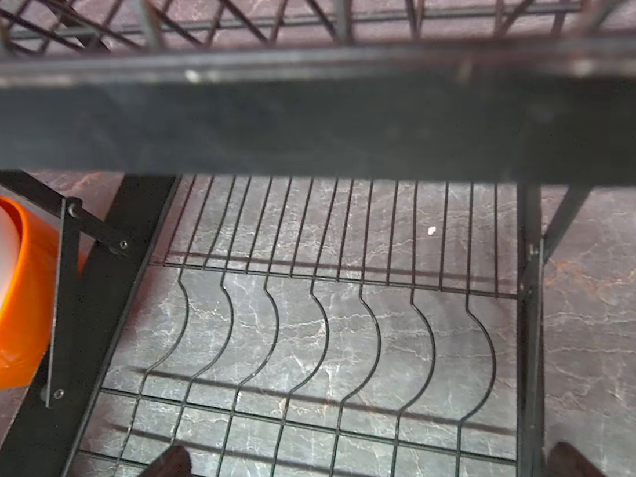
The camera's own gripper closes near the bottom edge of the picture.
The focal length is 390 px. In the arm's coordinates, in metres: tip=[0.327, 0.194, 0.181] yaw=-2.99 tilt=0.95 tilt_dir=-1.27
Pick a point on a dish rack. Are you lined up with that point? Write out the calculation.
Dish rack: pixel (139, 59)
Going straight down, the gripper lands at: (417, 466)
Gap right in the image: about -0.008 m
Gap up in the image: about 0.039 m
Image right, in the arm's axes = (cos(yaw), sin(yaw)) = (cos(-2.99), sin(-2.99)) = (-0.989, -0.151)
Image up, in the arm's axes = (-sin(yaw), cos(yaw)) = (0.151, -0.989)
Move = gap right * image right + gap up * image up = -0.008 * (-0.989, -0.151) + 0.039 * (0.151, -0.989) = (0.014, -0.037) m
Goal = tip + move = (0.327, 0.194) + (0.014, -0.037) = (0.341, 0.157) m
Distance to move = sqrt(0.014^2 + (-0.037)^2) = 0.040 m
Lined up (within 0.02 m)? 0.040 >= 0.02, so no
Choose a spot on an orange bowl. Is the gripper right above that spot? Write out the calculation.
Orange bowl: pixel (4, 363)
Going straight down, the gripper lands at: (417, 466)
Gap right in the image: about -0.236 m
Gap up in the image: about 0.049 m
Image right, in the arm's axes = (cos(yaw), sin(yaw)) = (cos(-2.99), sin(-2.99)) = (-0.989, -0.151)
Image up, in the arm's axes = (-sin(yaw), cos(yaw)) = (0.151, -0.989)
Move = gap right * image right + gap up * image up = -0.236 * (-0.989, -0.151) + 0.049 * (0.151, -0.989) = (0.241, -0.013) m
Goal = tip + move = (0.327, 0.194) + (0.241, -0.013) = (0.568, 0.181) m
Distance to move = sqrt(0.241^2 + (-0.013)^2) = 0.241 m
Lined up (within 0.02 m)? 0.241 >= 0.02, so no
